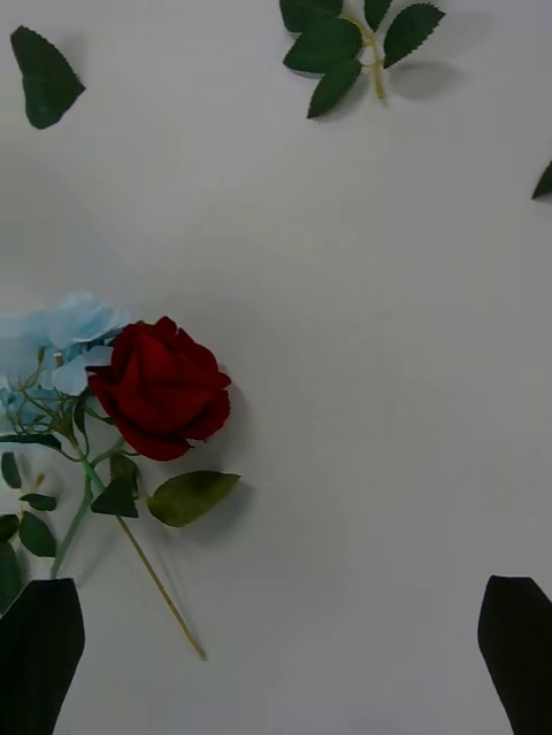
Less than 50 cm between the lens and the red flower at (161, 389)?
Yes

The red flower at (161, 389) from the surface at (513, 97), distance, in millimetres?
roughly 259 mm

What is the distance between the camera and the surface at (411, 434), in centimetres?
Approximately 25.6 cm.

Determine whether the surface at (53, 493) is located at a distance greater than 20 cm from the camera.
Yes

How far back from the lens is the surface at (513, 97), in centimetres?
Its depth is about 24.8 cm.

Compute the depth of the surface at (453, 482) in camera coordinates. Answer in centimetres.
Roughly 24.2 cm from the viewpoint.

